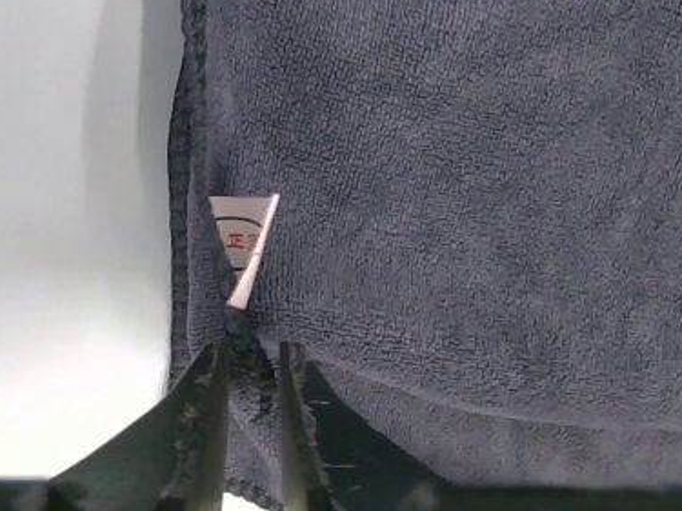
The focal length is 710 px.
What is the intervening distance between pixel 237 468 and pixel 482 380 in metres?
0.06

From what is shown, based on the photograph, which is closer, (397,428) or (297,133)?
(297,133)

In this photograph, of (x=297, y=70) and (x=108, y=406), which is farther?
(x=108, y=406)

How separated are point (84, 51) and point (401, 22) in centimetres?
6.6

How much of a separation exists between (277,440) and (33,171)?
0.08 m

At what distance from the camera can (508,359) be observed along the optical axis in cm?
17.4

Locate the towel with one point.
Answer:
[508, 106]

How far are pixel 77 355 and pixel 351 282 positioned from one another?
0.07 m

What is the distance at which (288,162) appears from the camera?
0.15 meters

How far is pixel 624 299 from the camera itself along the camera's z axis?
182mm

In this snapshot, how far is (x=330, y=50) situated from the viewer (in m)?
0.14

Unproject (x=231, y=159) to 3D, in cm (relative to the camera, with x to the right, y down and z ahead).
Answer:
(-2.3, -2.0, 14.7)

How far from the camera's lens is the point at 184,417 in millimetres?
98

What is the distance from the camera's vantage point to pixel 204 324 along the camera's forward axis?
154 millimetres

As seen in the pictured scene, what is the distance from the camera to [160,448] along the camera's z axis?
0.09 metres

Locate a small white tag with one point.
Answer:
(244, 244)

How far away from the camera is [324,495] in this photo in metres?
0.07

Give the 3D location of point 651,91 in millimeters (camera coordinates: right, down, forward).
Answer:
(69, -36, 167)
